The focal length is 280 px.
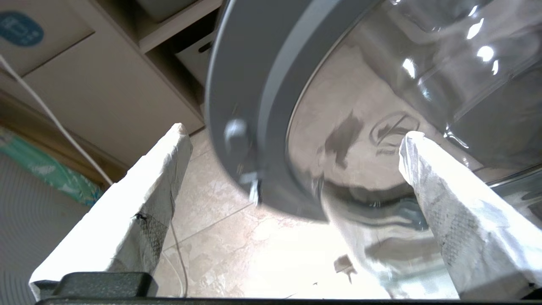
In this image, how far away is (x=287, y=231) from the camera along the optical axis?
2.893ft

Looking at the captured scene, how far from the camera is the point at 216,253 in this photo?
3.114 feet

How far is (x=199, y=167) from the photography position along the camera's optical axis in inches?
46.68

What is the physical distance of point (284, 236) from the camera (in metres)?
0.877

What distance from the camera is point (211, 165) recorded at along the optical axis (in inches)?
45.27

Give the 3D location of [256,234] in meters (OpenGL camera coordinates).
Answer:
(-0.048, -0.269, -0.922)

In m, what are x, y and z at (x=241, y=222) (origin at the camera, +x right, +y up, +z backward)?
(-0.103, -0.237, -0.969)

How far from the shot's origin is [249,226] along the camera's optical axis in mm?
949

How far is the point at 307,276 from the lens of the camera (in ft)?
2.586

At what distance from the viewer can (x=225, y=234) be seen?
971 millimetres

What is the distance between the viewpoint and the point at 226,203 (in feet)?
3.397

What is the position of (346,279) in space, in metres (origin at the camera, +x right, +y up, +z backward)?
(0.208, -0.343, -0.754)
